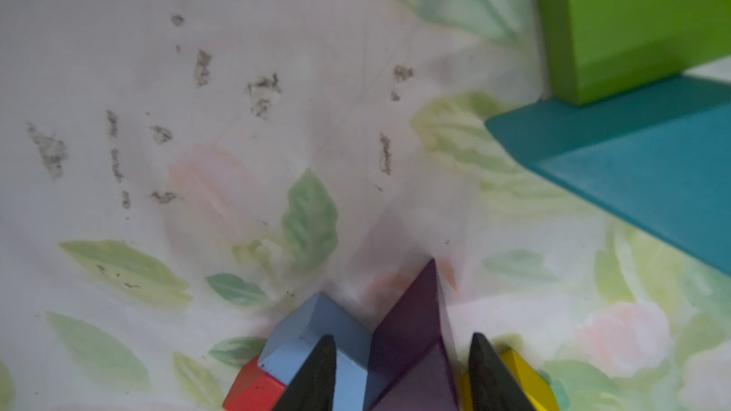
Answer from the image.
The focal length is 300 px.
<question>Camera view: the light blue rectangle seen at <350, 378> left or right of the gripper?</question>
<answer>left</answer>
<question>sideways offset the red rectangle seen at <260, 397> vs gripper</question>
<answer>left by 5.3 centimetres</answer>
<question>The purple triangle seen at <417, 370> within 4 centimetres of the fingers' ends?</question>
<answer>yes</answer>
